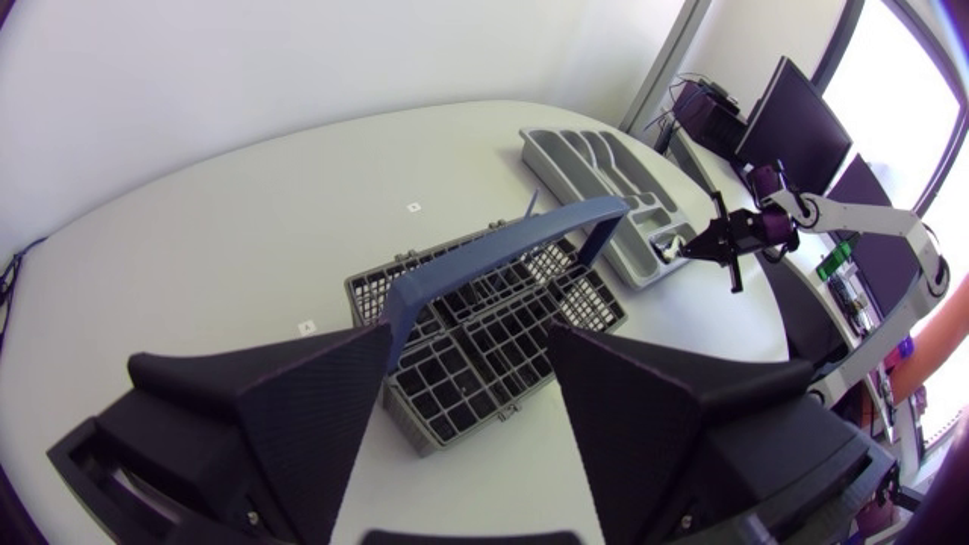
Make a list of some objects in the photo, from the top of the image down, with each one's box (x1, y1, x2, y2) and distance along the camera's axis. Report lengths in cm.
gray cutlery tray: [521, 129, 696, 289]; 61.6 cm
gray dishwasher cutlery basket: [345, 197, 628, 456]; 26.0 cm

